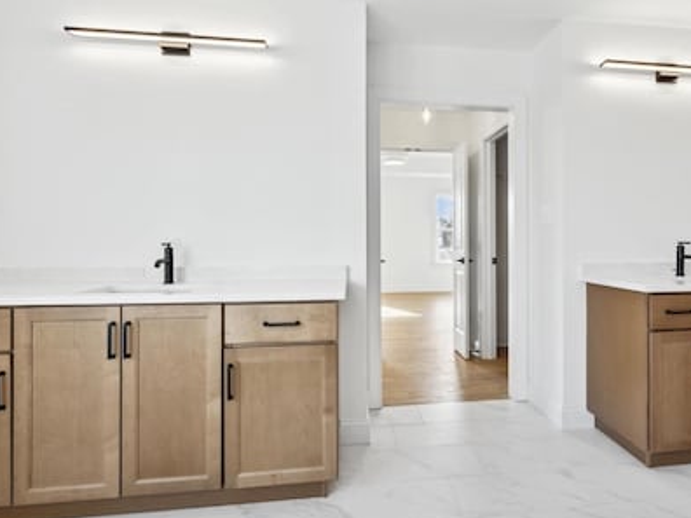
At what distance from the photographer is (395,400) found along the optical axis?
149 inches

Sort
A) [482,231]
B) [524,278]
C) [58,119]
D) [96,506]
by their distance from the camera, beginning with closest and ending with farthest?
1. [96,506]
2. [58,119]
3. [524,278]
4. [482,231]

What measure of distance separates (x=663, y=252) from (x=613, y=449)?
119cm

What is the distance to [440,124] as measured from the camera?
18.1ft

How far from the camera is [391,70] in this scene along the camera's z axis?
3436 mm

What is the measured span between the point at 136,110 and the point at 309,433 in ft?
5.91

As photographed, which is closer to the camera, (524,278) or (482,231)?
(524,278)

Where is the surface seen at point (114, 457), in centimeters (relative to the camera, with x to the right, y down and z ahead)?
(-89, 77, 226)

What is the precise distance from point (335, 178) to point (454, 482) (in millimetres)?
1605

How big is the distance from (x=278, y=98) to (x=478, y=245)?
103 inches

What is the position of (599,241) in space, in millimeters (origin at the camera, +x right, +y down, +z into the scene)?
(1504, -103, 3016)

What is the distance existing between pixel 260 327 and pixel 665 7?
2777 mm

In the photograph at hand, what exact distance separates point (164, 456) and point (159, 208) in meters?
1.20

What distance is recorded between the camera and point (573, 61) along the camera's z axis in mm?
2965

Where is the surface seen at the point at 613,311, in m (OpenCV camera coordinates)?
(1.43, 0.28, 2.73)

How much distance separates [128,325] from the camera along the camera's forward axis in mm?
2238

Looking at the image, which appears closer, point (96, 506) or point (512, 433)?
point (96, 506)

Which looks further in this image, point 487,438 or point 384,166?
point 384,166

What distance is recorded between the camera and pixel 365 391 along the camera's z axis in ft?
10.0

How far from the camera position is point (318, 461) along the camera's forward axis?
2.32m

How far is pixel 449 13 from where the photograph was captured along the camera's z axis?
293 centimetres

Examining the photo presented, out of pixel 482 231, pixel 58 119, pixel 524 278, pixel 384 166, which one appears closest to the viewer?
pixel 58 119

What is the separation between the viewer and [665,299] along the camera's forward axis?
2.43 metres
